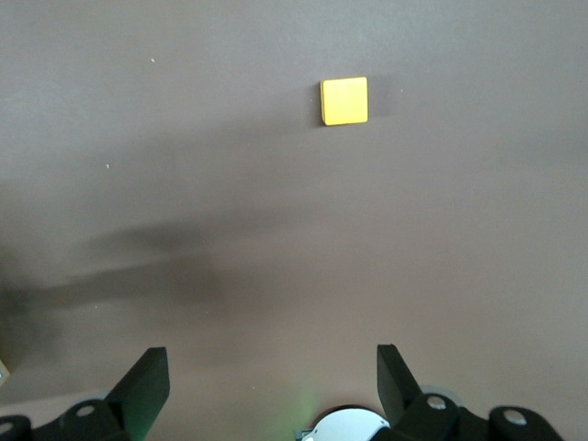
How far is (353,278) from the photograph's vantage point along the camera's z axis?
21.54 inches

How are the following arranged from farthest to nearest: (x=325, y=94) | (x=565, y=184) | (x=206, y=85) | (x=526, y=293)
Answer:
(x=526, y=293) → (x=565, y=184) → (x=206, y=85) → (x=325, y=94)

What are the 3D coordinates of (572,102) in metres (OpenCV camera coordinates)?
(0.351, -0.152, 0.448)

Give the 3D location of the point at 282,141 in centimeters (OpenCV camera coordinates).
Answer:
(-1.8, -10.5, 46.7)

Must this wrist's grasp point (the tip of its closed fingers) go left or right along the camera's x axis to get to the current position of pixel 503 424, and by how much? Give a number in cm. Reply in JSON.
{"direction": "right", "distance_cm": 6.5}

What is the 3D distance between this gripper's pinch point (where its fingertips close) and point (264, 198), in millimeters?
347

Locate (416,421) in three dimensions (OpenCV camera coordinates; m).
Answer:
(0.033, 0.055, 0.097)

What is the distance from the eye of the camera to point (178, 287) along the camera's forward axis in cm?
55.2

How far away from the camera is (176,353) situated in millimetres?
602

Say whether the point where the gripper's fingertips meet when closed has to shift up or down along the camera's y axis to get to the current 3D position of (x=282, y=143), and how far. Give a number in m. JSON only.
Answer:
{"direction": "up", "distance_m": 0.162}

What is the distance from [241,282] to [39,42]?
0.400m

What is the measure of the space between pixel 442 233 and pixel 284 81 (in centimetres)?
30.8

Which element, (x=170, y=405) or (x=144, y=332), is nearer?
(x=144, y=332)

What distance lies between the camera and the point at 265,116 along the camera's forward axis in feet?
1.489

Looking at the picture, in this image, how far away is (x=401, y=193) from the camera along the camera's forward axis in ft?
1.623

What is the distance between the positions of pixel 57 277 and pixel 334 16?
0.543 meters

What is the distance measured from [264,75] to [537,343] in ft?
2.010

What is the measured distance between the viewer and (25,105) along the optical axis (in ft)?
1.465

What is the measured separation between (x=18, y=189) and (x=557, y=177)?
74.6 centimetres

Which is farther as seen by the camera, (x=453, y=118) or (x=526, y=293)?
(x=526, y=293)

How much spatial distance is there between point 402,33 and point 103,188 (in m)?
0.437

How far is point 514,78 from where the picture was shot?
0.437 metres

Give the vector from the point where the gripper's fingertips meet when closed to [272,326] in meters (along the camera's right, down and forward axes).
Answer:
(-0.028, 0.111, 0.417)

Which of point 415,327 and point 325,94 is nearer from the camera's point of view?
point 325,94

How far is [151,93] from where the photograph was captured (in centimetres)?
44.2

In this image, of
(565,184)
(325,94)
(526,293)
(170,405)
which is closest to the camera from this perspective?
(325,94)

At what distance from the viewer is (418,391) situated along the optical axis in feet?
0.374
